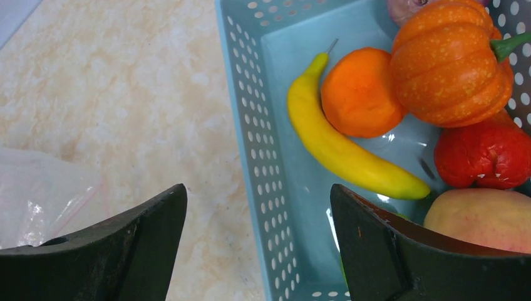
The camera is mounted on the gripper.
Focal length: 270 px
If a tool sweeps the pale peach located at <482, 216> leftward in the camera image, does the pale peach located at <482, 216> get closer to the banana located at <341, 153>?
yes
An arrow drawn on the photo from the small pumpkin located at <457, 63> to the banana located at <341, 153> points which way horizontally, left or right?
left
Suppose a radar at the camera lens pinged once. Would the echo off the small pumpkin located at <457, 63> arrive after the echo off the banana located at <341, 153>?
no
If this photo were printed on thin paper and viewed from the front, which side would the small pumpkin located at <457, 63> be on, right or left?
right
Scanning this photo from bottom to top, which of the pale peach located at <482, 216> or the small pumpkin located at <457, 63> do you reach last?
the small pumpkin
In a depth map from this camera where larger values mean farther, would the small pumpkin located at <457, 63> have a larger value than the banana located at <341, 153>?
no
